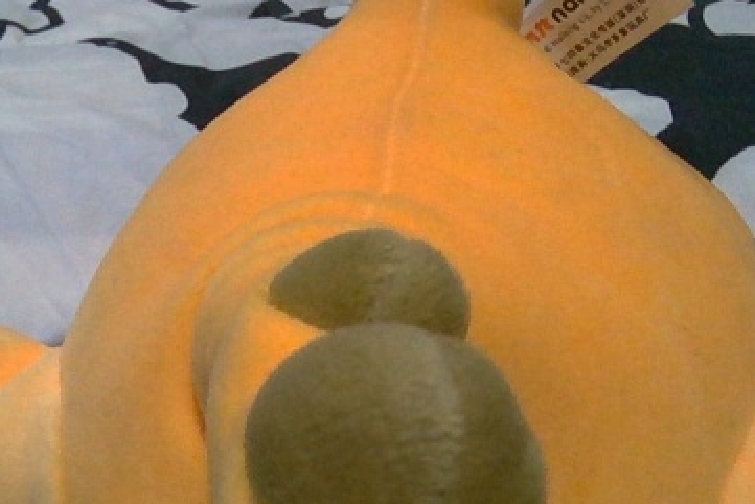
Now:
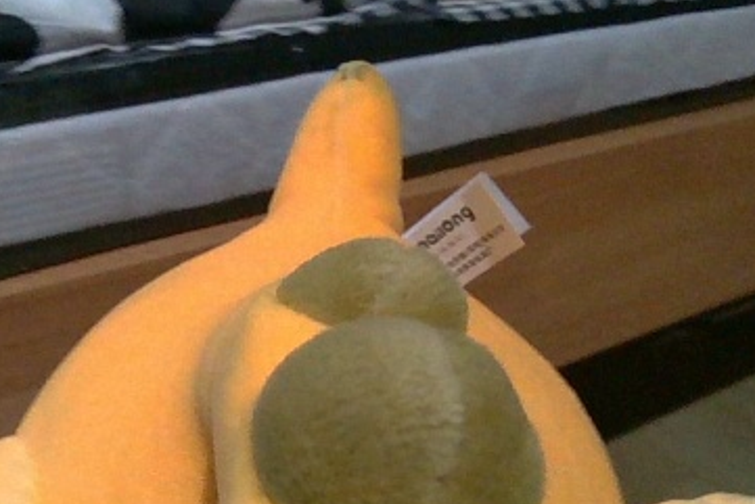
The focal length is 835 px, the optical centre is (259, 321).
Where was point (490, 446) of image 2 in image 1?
on the gripper
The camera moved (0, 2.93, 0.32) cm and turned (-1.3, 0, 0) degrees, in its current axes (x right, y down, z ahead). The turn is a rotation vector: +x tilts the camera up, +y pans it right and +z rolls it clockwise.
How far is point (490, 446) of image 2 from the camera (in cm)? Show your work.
Match in image 1: it moves with the camera, so can't triangulate
Depth by eye ≈ 6.5 cm
